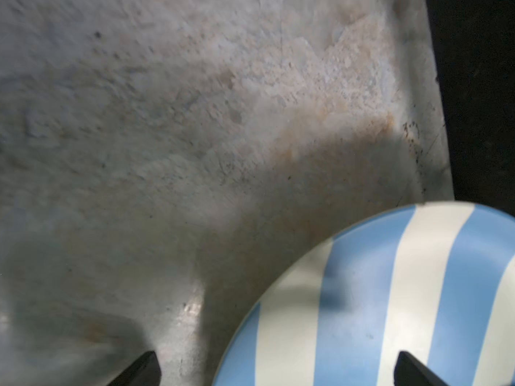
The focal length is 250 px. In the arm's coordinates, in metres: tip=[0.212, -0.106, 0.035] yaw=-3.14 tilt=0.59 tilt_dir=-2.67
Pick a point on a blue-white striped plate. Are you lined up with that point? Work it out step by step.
Blue-white striped plate: pixel (438, 280)
Where the gripper would land: (257, 340)
Error right in the picture ≈ 0.090 m
Error up in the picture ≈ 0.016 m
Picture right, in the arm's axes = (cos(yaw), sin(yaw)) = (cos(-3.14), sin(-3.14)) = (-1.000, -0.002)
Picture up, in the arm's axes = (-sin(yaw), cos(yaw)) = (0.002, -1.000)
Move = error right * picture right + error up * picture up = 0.090 * (-1.000, -0.002) + 0.016 * (0.002, -1.000) = (-0.090, -0.016) m
Target = tip + move = (0.212, -0.106) + (-0.090, -0.016) = (0.122, -0.122) m
Distance to move = sqrt((-0.090)^2 + (-0.016)^2) = 0.091 m
Lined up (within 0.02 m)? 0.091 >= 0.02, so no
